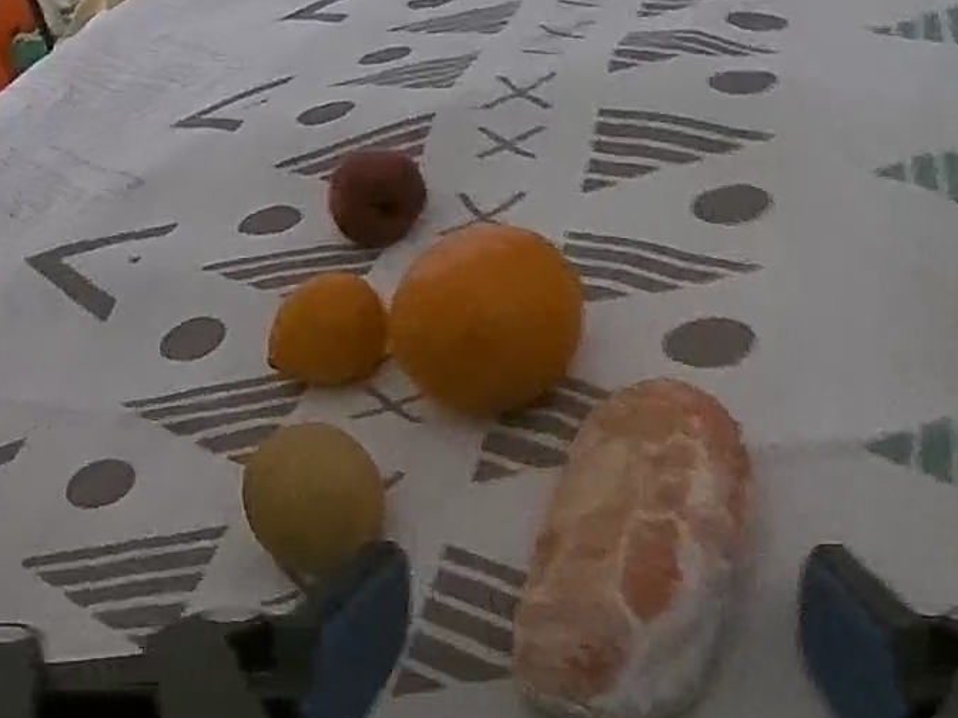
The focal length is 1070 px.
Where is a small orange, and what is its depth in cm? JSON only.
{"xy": [493, 299], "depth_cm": 20.0}
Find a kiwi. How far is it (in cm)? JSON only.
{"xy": [311, 486], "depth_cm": 18.1}
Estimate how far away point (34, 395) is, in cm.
24.3
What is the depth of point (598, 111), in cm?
28.9
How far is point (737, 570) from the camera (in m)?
0.173
